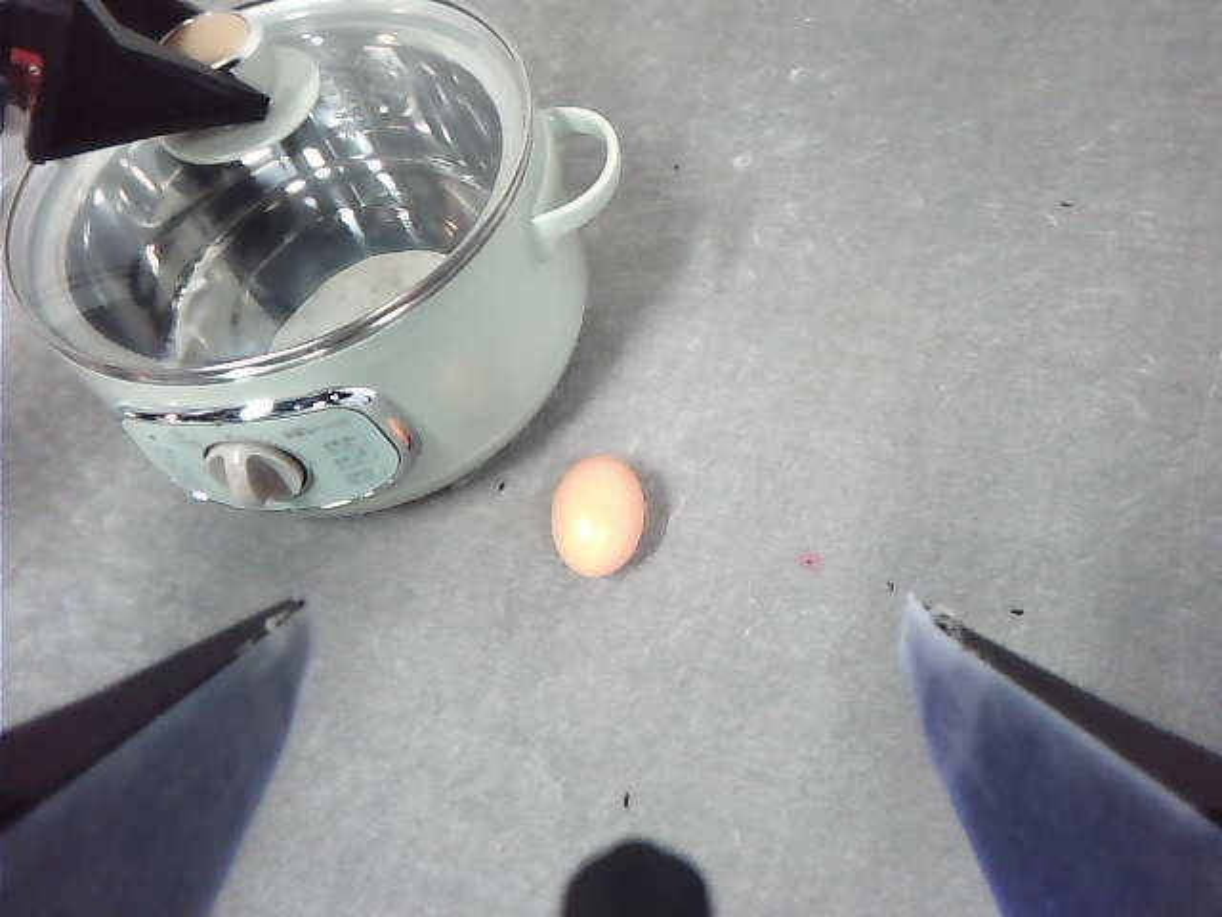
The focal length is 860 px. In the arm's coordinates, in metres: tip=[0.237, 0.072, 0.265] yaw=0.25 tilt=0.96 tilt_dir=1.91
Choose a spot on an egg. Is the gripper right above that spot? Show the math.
Egg: pixel (600, 495)
Going straight down, the gripper lands at: (695, 867)
Error right in the image ≈ -0.035 m
Error up in the image ≈ 0.147 m
Image right, in the arm's axes = (cos(yaw), sin(yaw)) = (cos(0.25), sin(0.25)) = (0.969, 0.247)
Image up, in the arm's axes = (-sin(yaw), cos(yaw)) = (-0.247, 0.969)
Move = error right · image right + error up · image up = -0.035 · (0.969, 0.247) + 0.147 · (-0.247, 0.969) = (-0.070, 0.134) m
Goal = tip + move = (0.237, 0.072) + (-0.070, 0.134) = (0.167, 0.206) m
Length of the move = √((-0.070)² + 0.134²) = 0.151 m
Lined up (within 0.02 m)? 0.151 ≥ 0.02, so no
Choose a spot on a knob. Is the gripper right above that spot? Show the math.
Knob: pixel (256, 472)
Going straight down, the gripper lands at: (695, 867)
Error right in the image ≈ -0.171 m
Error up in the image ≈ 0.136 m
Image right, in the arm's axes = (cos(yaw), sin(yaw)) = (cos(0.25), sin(0.25)) = (0.969, 0.247)
Image up, in the arm's axes = (-sin(yaw), cos(yaw)) = (-0.247, 0.969)
Move = error right · image right + error up · image up = -0.171 · (0.969, 0.247) + 0.136 · (-0.247, 0.969) = (-0.199, 0.090) m
Goal = tip + move = (0.237, 0.072) + (-0.199, 0.090) = (0.038, 0.162) m
Length of the move = √((-0.199)² + 0.090²) = 0.218 m
Lined up (within 0.02 m)? 0.218 ≥ 0.02, so no
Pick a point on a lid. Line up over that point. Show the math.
Lid: pixel (167, 268)
Going straight down, the gripper lands at: (695, 867)
Error right in the image ≈ -0.256 m
Error up in the image ≈ 0.271 m
Image right, in the arm's axes = (cos(yaw), sin(yaw)) = (cos(0.25), sin(0.25)) = (0.969, 0.247)
Image up, in the arm's axes = (-sin(yaw), cos(yaw)) = (-0.247, 0.969)
Move = error right · image right + error up · image up = -0.256 · (0.969, 0.247) + 0.271 · (-0.247, 0.969) = (-0.315, 0.199) m
Goal = tip + move = (0.237, 0.072) + (-0.315, 0.199) = (-0.078, 0.271) m
Length of the move = √((-0.315)² + 0.199²) = 0.373 m
Lined up already (within 0.02 m)? 0.373 ≥ 0.02, so no
